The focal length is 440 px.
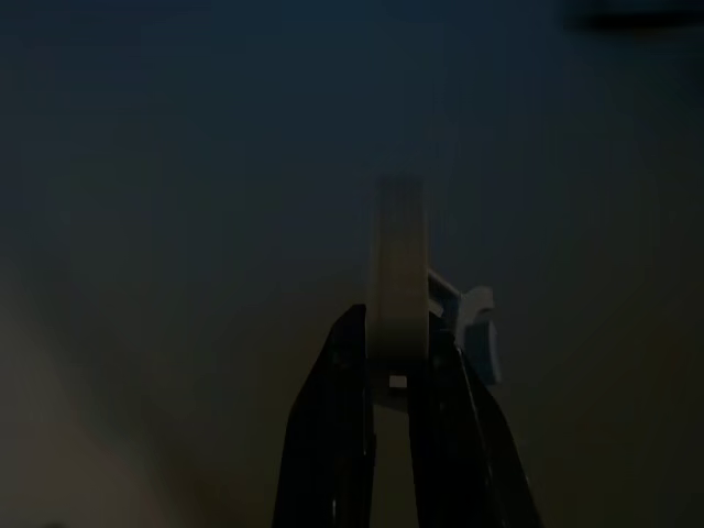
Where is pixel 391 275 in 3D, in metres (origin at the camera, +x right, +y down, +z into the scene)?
(0.007, 0.002, 0.082)

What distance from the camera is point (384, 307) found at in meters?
0.08

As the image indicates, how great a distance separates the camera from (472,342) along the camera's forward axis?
0.12 metres

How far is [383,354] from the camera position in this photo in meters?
0.08

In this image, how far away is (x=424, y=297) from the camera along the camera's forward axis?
8.0 centimetres

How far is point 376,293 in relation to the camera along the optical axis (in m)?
0.08

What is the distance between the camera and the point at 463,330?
117mm

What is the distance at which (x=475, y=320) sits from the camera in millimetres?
121

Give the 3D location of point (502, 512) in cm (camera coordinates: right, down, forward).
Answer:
(2.1, 3.4, 6.0)

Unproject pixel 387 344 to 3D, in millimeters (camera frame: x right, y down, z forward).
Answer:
(6, 14, 79)

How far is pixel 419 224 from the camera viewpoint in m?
0.09

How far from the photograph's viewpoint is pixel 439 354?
3.20 inches
